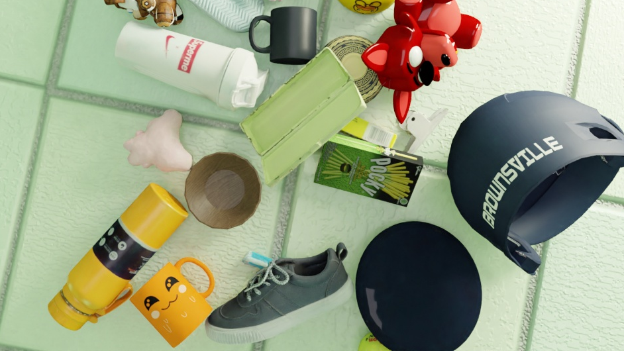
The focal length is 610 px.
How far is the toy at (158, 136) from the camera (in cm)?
92.2
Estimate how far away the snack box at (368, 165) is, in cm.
91.9
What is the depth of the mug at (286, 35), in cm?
92.2
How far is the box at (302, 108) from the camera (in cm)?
88.9
